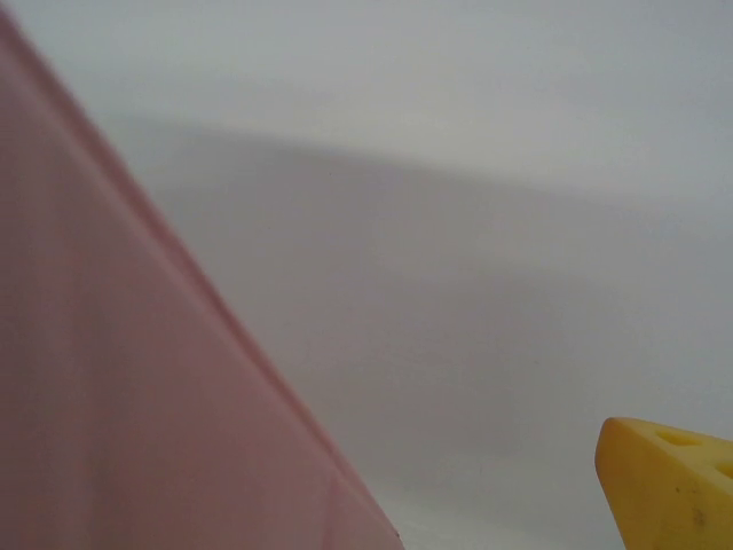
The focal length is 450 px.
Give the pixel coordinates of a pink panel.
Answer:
(125, 390)

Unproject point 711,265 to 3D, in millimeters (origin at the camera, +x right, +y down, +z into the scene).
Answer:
(179, -5, 231)

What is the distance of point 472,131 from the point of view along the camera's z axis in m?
0.29

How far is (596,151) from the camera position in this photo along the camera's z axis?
10.88 inches

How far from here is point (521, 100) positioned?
0.30 m

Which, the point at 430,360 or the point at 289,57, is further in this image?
the point at 289,57

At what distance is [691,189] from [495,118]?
12.3cm

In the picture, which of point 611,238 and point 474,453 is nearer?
point 474,453

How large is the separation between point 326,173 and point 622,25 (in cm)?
25.8

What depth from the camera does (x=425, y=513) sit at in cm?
18.5

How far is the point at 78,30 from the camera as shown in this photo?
1.303 feet

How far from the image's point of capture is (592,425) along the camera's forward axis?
7.75 inches

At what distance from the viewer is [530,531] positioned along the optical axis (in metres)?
0.18

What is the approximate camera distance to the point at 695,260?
0.23 metres

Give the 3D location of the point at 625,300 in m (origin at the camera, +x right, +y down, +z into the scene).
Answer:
(0.130, 0.013, 0.225)

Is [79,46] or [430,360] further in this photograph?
[79,46]

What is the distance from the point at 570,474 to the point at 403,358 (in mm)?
87

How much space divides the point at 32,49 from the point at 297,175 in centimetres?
29.5
